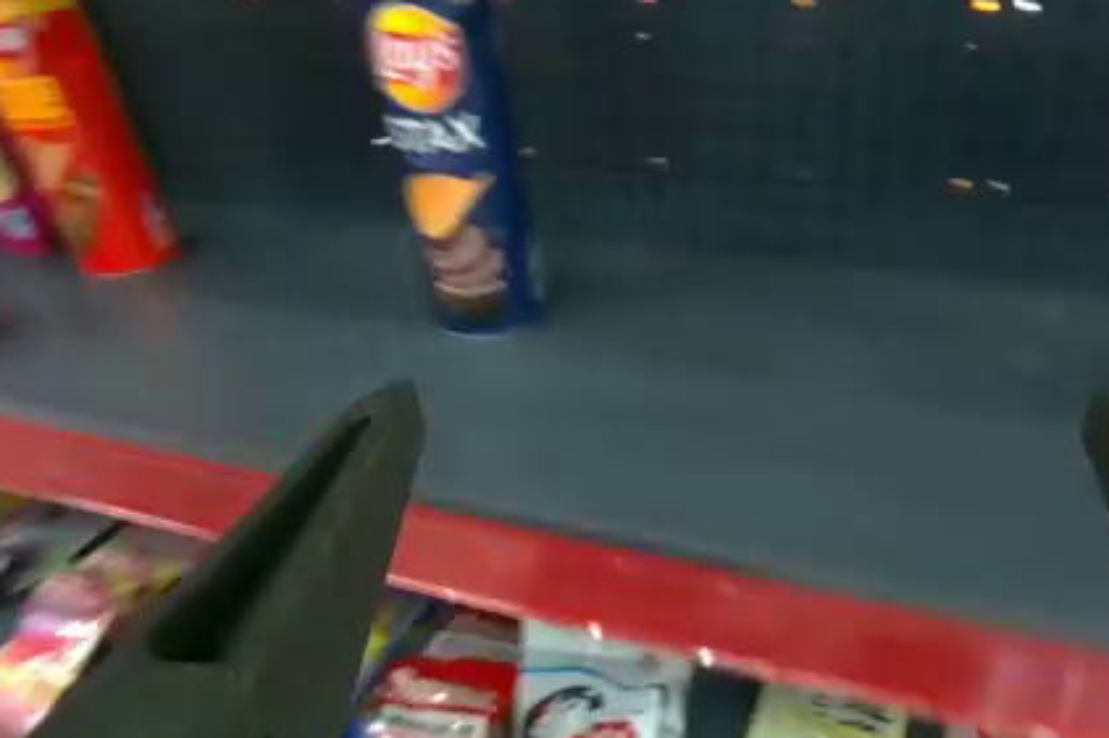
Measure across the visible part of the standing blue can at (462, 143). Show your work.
Physical size ≈ 6.0 cm
Edge pixels: (400, 154), (514, 135)
Size in pixels = √((514 − 400)² + (154 − 135)²) = 116 px
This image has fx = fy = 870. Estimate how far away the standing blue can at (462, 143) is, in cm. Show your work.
Depth = focal length × physical size ÷ size in pixels = 870 × 6.0 ÷ 116 = 45.0 cm
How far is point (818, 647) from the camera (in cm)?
34.9
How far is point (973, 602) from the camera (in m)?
0.34
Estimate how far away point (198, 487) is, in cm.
43.2
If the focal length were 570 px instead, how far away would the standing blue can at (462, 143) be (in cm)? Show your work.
Depth = focal length × physical size ÷ size in pixels = 570 × 6.0 ÷ 116 = 29.5 cm
